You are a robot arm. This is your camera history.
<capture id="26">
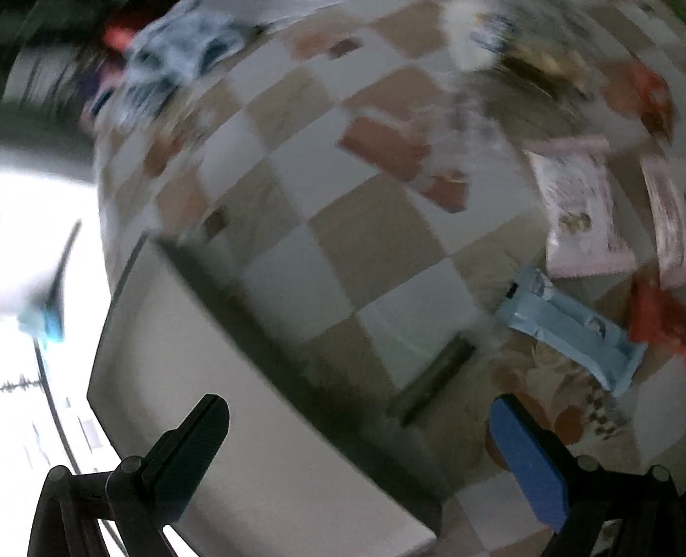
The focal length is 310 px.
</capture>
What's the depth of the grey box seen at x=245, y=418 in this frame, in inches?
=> 6.7
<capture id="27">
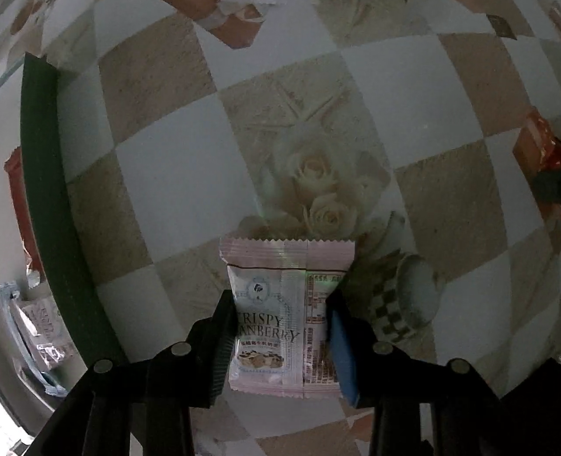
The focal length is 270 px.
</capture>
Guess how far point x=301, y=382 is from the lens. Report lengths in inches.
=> 4.2
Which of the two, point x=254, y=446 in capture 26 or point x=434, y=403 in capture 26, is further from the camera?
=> point x=254, y=446 in capture 26
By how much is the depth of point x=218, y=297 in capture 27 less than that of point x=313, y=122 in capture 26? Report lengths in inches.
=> 2.4
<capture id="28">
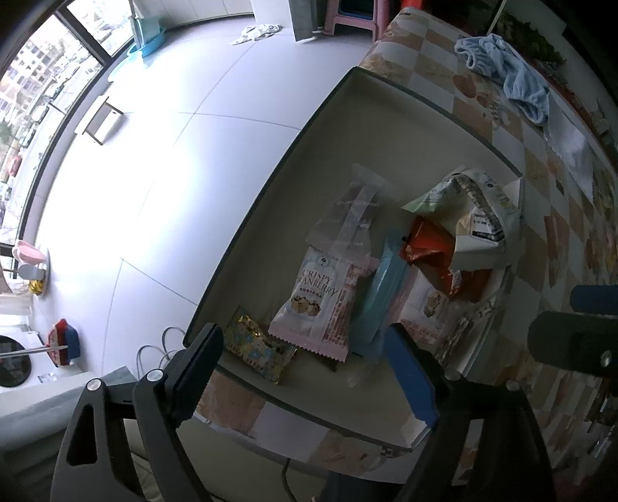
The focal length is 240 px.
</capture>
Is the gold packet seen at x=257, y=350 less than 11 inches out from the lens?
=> yes
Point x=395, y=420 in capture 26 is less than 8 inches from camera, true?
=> yes
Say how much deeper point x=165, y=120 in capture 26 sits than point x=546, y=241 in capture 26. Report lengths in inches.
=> 4.3
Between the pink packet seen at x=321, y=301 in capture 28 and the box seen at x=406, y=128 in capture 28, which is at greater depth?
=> box
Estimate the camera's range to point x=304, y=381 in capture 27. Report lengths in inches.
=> 4.2
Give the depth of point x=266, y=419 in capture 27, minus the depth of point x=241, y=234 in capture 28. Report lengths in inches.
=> -1.4
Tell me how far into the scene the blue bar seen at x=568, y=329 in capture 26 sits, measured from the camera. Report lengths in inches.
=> 4.6
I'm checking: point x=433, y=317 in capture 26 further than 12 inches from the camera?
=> no
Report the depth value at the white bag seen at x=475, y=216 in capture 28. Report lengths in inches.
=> 5.1
